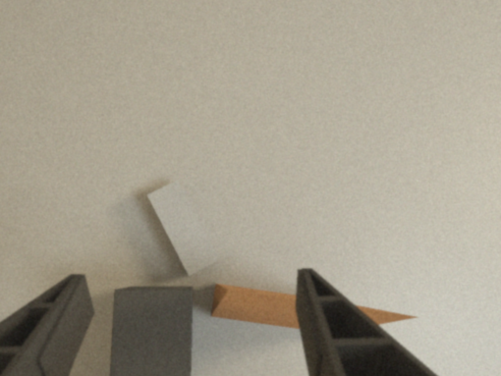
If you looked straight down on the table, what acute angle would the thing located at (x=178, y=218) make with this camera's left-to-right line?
61 deg

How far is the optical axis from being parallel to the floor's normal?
15 deg

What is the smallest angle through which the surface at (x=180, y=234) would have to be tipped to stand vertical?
90 deg

